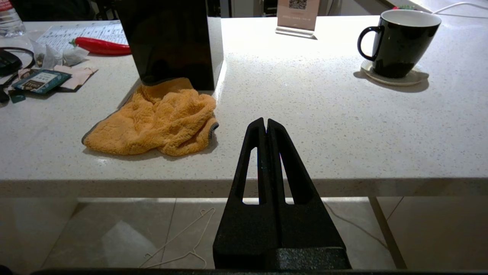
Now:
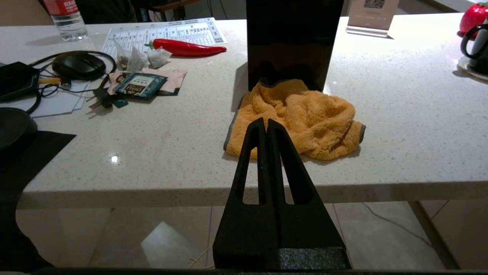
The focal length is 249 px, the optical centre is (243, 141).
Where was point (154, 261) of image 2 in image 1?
[111, 255]
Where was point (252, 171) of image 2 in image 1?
[103, 164]
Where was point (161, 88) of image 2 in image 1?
[62, 85]
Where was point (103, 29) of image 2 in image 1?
[43, 27]
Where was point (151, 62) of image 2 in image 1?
[66, 60]
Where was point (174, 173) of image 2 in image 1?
[30, 165]
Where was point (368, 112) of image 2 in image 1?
[246, 111]
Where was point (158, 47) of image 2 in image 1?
[77, 45]
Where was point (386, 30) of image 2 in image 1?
[312, 31]
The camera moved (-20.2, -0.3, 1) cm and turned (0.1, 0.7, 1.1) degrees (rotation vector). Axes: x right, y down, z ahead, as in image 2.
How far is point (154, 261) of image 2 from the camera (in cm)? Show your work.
Same point in image 1: (111, 255)
Lens distortion: small
With the camera's turn undone = (111, 255) rotated by (-0.1, -0.7, -1.1) degrees = (109, 259)
Disparity in x = 109 - 154 = -45 px
Pixels from centre = 109 - 243 = -134 px
Depth = (focal length * move right - pixels from centre * move ahead) / disparity = (249 * (-20.2) - (-134) * 1) / (-45) = (-5029.8 - (-134)) / (-45) = -4895.8 / (-45) = 108.8 cm
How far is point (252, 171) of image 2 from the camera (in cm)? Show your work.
Same point in image 1: (103, 164)
Lens distortion: small
With the camera's turn undone = (103, 164) rotated by (-0.1, -0.7, -1.1) degrees = (99, 167)
Disparity in x = 99 - 252 = -153 px
Pixels from centre = 99 - 243 = -144 px
Depth = (focal length * move right - pixels from centre * move ahead) / disparity = (249 * (-20.2) - (-144) * 1) / (-153) = (-5029.8 - (-144)) / (-153) = -4885.8 / (-153) = 31.9 cm
